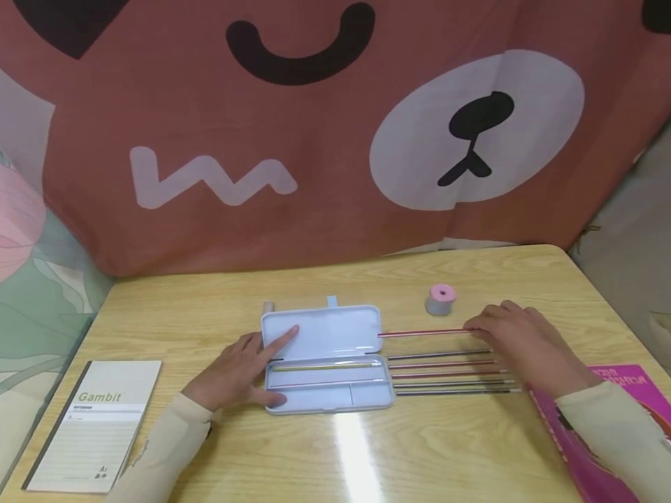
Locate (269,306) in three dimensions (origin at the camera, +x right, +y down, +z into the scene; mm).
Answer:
(-132, 123, 649)

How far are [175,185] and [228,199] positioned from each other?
9.4 cm

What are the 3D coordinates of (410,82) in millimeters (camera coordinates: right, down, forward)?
(101, -258, 468)

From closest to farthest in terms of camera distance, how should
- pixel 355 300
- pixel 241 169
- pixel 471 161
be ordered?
pixel 241 169 → pixel 471 161 → pixel 355 300

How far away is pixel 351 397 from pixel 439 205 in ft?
1.332

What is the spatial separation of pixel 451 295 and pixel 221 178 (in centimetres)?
46.6

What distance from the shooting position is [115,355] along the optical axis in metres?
0.578

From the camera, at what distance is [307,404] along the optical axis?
0.511 meters

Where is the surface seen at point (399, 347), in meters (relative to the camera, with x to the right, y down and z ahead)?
(0.111, 0.188, 0.597)

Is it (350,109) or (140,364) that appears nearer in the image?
(350,109)

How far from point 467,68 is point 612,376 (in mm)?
541

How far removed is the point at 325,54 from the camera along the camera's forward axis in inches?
16.74

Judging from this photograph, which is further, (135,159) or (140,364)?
(140,364)

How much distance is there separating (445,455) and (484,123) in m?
0.540

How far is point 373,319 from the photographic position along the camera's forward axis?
572 mm

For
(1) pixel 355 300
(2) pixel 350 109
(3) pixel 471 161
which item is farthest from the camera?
(1) pixel 355 300

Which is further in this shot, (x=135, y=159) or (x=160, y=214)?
(x=160, y=214)

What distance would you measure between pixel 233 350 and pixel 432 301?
365mm

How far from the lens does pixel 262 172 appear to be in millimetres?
547

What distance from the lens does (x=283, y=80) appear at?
443mm

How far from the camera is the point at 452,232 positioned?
71.3 centimetres

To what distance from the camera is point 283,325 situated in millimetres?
565

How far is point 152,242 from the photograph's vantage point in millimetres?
641
